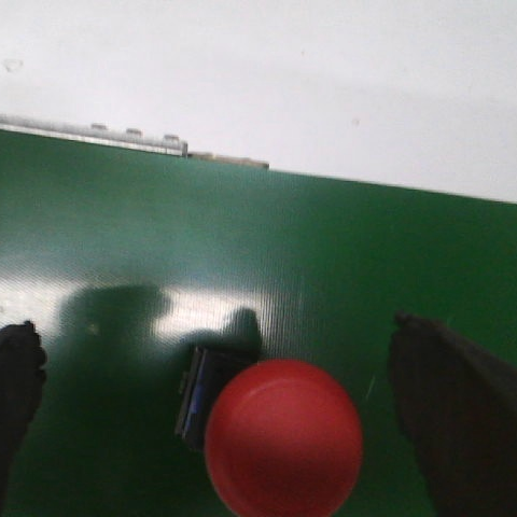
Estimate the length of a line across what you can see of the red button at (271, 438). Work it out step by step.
Real size: about 3.8 cm
Opposite edges: (206, 438), (361, 438)
Apparent size = 361 - 206 = 155 px
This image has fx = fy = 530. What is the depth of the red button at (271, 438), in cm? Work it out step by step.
Distance = focal length * real size / apparent size = 530 * 3.8 / 155 = 13.0 cm
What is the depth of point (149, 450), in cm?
18.8
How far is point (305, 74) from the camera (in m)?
0.288
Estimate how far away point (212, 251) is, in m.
0.200
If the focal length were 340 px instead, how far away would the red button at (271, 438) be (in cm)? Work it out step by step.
Distance = focal length * real size / apparent size = 340 * 3.8 / 155 = 8.3 cm
